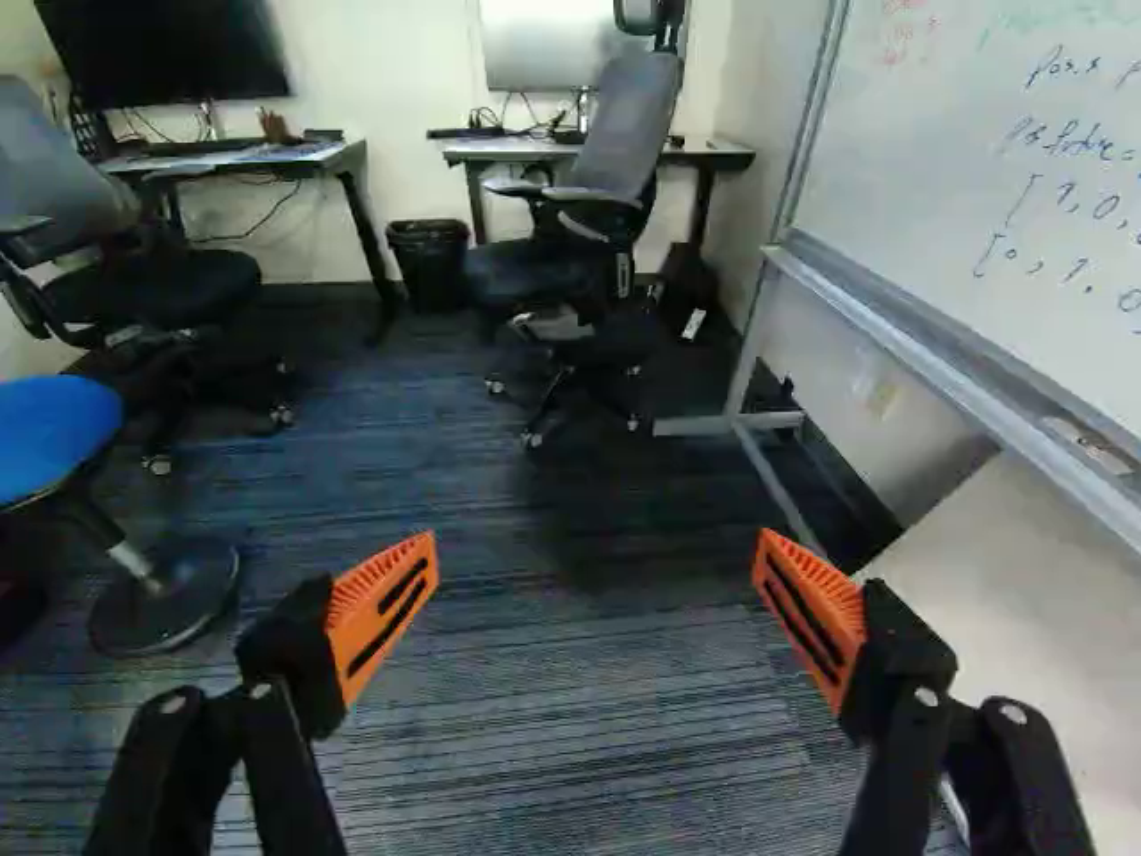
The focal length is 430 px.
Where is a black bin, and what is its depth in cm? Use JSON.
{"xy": [430, 264], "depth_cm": 209.1}
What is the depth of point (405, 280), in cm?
216.3
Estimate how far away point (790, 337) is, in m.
1.567
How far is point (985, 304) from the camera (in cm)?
58.8
